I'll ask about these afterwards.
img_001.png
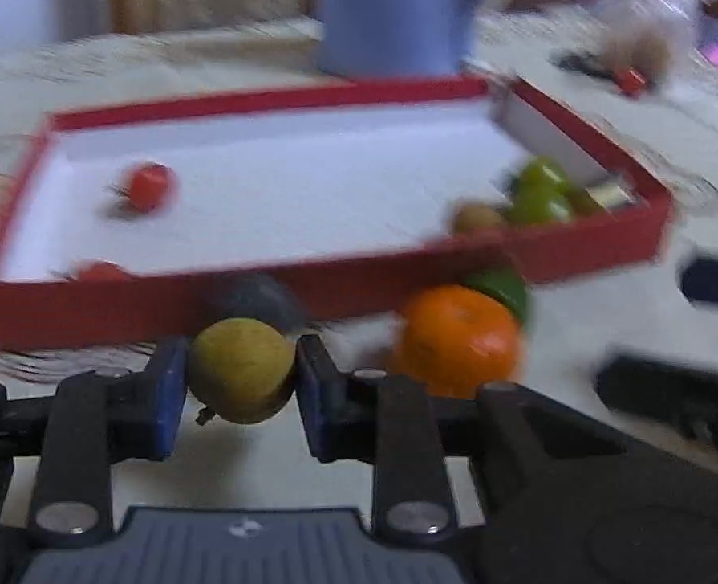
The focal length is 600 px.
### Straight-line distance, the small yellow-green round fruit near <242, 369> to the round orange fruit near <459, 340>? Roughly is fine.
7 centimetres

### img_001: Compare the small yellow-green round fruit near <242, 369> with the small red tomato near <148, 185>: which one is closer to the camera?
The small yellow-green round fruit

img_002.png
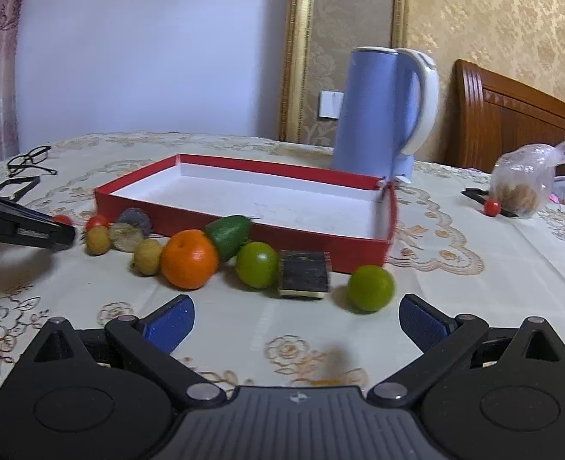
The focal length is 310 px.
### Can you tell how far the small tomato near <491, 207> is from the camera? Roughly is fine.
40 centimetres

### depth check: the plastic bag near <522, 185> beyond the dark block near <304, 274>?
Yes

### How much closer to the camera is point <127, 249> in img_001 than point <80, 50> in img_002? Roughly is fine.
66 centimetres

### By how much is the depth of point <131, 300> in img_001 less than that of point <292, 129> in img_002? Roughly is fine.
80 centimetres

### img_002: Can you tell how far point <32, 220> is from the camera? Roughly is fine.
16 centimetres

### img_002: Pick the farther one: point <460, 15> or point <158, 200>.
Point <460, 15>

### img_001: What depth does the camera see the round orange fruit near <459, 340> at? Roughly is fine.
18 centimetres

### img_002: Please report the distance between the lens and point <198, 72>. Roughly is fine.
100 centimetres

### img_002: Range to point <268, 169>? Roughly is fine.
44 centimetres

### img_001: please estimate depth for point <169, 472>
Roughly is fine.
17 centimetres

